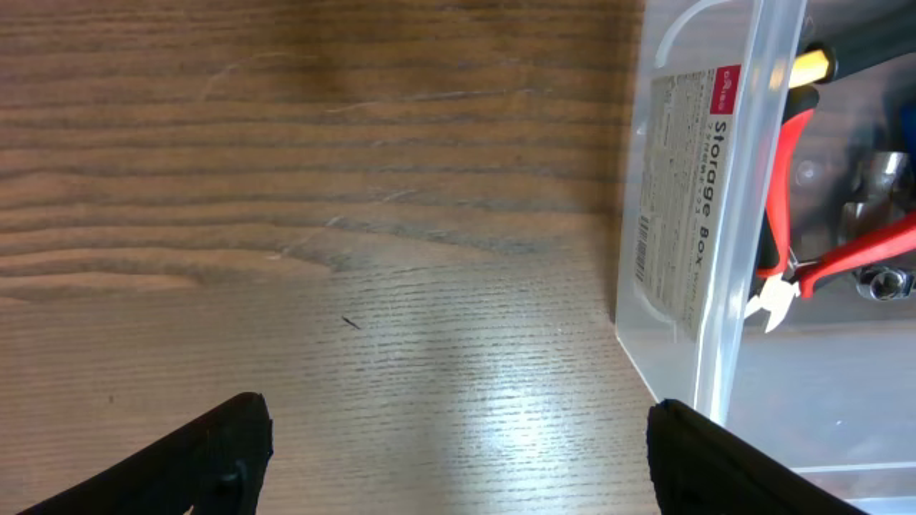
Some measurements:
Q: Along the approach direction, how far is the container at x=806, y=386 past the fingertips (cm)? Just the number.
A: 12.1
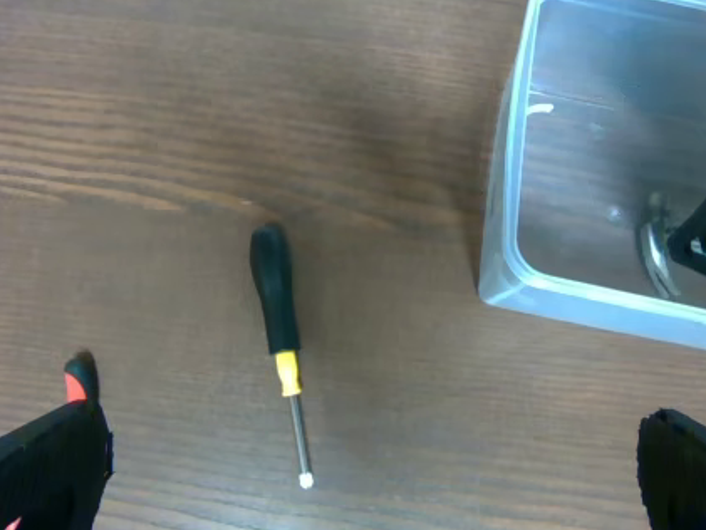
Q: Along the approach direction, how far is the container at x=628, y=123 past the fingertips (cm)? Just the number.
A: 31.3
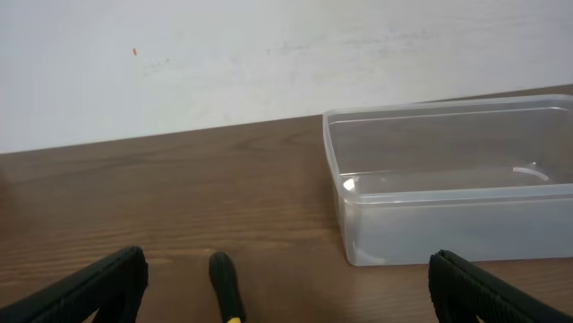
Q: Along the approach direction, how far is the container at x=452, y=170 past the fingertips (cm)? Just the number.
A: 29.4
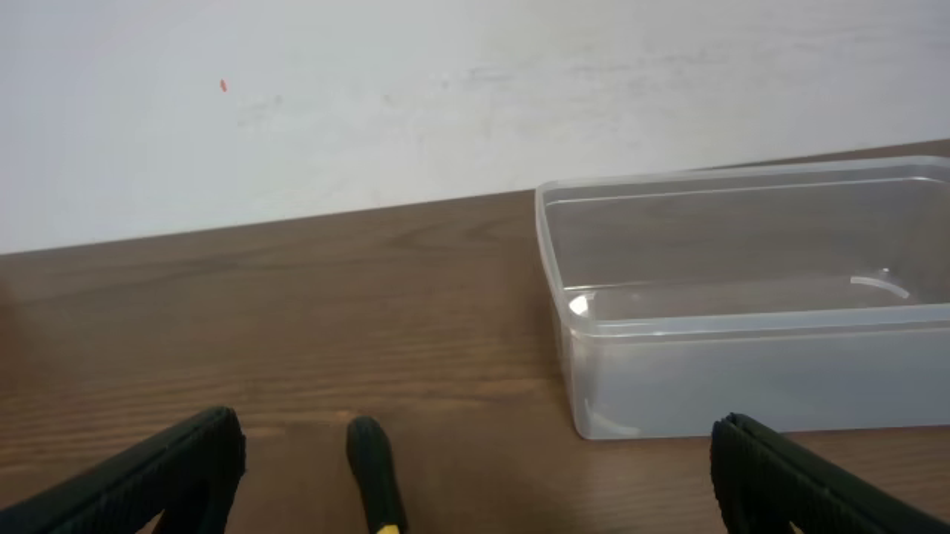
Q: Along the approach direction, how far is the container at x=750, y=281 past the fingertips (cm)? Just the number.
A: 29.4
